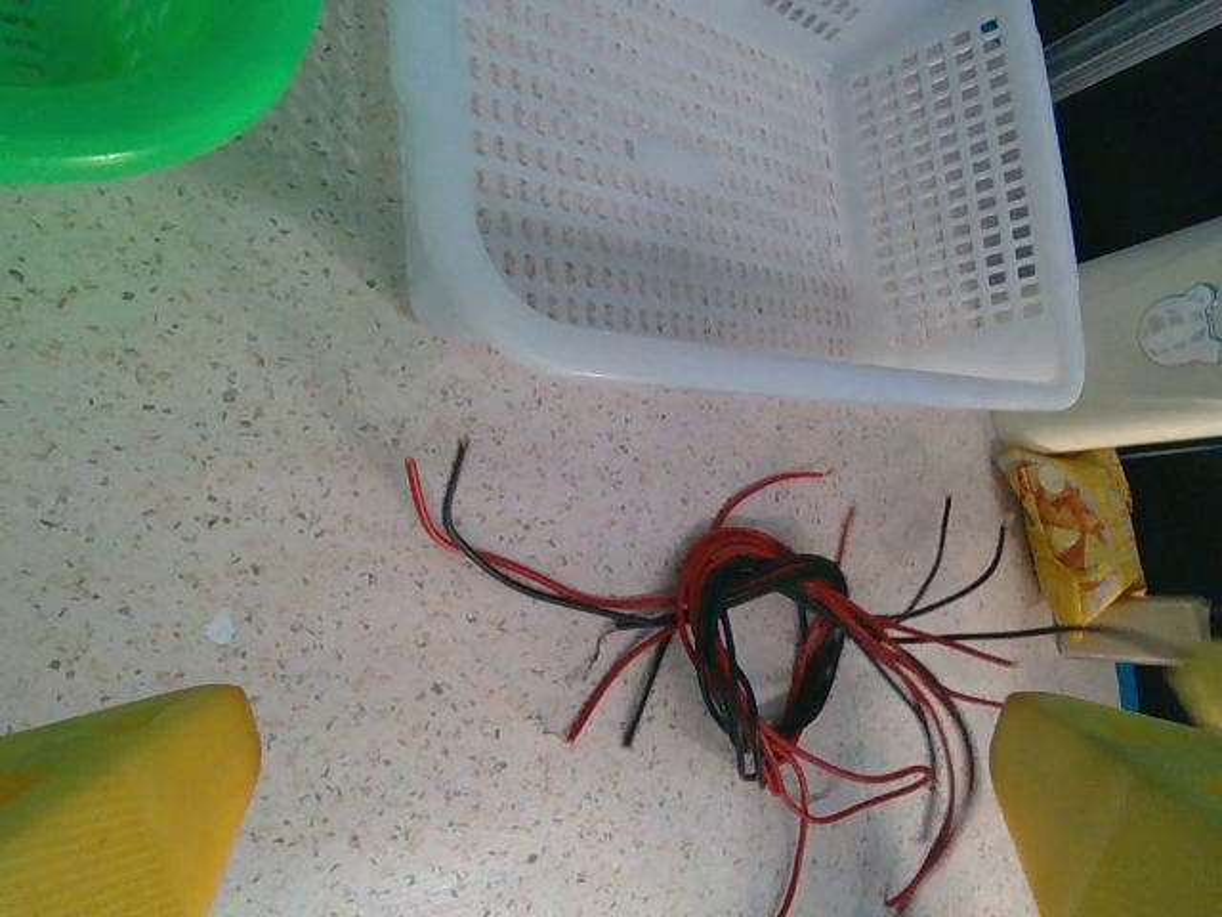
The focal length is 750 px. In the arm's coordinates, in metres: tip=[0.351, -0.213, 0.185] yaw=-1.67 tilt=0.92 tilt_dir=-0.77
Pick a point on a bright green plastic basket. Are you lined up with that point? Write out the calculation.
Bright green plastic basket: at (117, 86)
Spot straight below the gripper: (270, 657)
Error right in the image ≈ -0.060 m
Error up in the image ≈ 0.110 m
Image right, in the arm's axes = (cos(yaw), sin(yaw)) = (cos(-1.67), sin(-1.67)) = (-0.099, -0.995)
Image up, in the arm's axes = (-sin(yaw), cos(yaw)) = (0.995, -0.099)
Move = error right * image right + error up * image up = -0.060 * (-0.099, -0.995) + 0.110 * (0.995, -0.099) = (0.115, 0.049) m
Goal = tip + move = (0.351, -0.213) + (0.115, 0.049) = (0.466, -0.164) m
Distance to move = sqrt(0.115^2 + 0.049^2) = 0.125 m
Lined up (within 0.02 m)? 0.125 >= 0.02, so no
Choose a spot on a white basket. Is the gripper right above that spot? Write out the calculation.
White basket: at (732, 195)
Spot straight below the gripper: (270, 657)
Error right in the image ≈ 0.195 m
Error up in the image ≈ 0.219 m
Image right, in the arm's axes = (cos(yaw), sin(yaw)) = (cos(-1.67), sin(-1.67)) = (-0.099, -0.995)
Image up, in the arm's axes = (-sin(yaw), cos(yaw)) = (0.995, -0.099)
Move = error right * image right + error up * image up = 0.195 * (-0.099, -0.995) + 0.219 * (0.995, -0.099) = (0.199, -0.216) m
Goal = tip + move = (0.351, -0.213) + (0.199, -0.216) = (0.550, -0.429) m
Distance to move = sqrt(0.199^2 + (-0.216)^2) = 0.294 m
Lined up (within 0.02 m)? 0.294 >= 0.02, so no
